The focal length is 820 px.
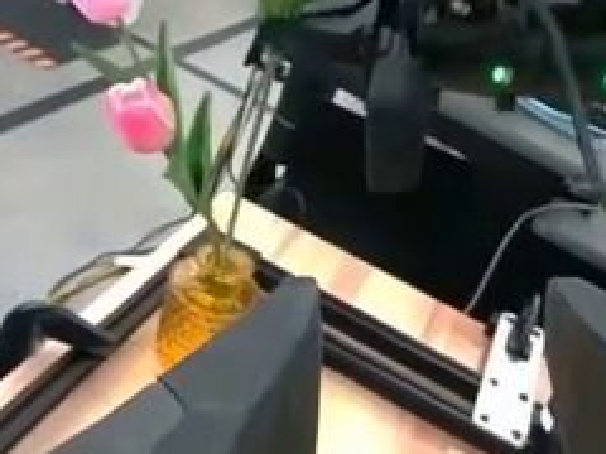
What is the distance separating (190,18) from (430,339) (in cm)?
302.8

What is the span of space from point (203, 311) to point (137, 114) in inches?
9.74

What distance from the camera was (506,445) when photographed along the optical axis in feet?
2.292

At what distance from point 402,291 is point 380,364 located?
13.4 cm

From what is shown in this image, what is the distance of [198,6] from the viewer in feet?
12.189

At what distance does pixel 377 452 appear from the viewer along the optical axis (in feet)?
2.184

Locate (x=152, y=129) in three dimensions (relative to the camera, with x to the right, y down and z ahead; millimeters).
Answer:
(-77, -51, 431)

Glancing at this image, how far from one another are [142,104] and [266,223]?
448 mm

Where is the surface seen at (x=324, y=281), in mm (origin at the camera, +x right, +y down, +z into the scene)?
(23, 52, 811)

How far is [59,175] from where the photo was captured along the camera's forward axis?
2340 mm

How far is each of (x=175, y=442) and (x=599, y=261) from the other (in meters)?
0.951

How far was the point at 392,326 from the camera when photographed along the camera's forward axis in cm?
77.5

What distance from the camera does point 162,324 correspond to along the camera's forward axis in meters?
0.667

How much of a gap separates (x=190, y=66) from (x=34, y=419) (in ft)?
8.979

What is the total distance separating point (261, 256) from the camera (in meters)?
0.798

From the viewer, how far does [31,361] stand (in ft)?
1.989

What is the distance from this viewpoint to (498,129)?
3.146 feet

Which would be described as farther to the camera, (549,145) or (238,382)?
(549,145)

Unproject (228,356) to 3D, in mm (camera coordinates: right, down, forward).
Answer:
(-7, 12, 81)
